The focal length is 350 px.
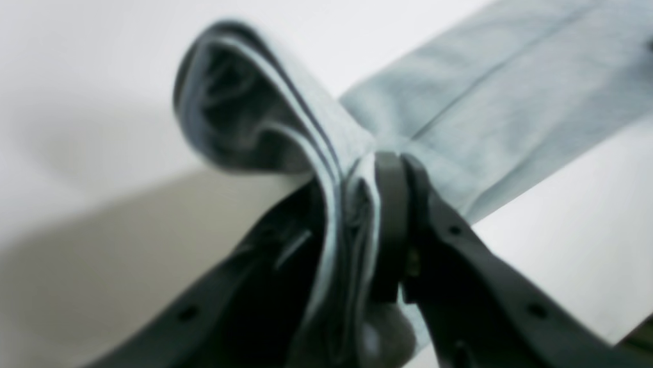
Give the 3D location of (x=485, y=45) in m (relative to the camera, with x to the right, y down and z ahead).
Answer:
(0.113, -0.097, 0.237)

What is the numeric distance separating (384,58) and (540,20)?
124mm

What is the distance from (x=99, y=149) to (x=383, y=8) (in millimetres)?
205

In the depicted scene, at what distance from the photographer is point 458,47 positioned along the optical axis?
0.235 metres

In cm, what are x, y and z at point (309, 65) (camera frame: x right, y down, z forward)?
(-1.0, -7.8, 23.6)

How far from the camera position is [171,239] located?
22.6cm

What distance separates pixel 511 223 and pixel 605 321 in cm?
10.2

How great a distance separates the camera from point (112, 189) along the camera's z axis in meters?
0.231

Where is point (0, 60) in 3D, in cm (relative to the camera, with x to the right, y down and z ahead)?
(-20.4, -7.7, 24.4)

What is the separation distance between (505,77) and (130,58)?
9.91 inches

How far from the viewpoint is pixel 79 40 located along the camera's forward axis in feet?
0.800

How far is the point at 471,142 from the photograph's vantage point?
8.75 inches

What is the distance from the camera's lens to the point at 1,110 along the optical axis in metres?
0.240

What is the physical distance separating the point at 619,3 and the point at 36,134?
1.390 feet

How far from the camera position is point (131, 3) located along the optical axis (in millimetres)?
246

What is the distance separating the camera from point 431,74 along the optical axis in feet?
0.761

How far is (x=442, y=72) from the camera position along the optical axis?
0.763 ft
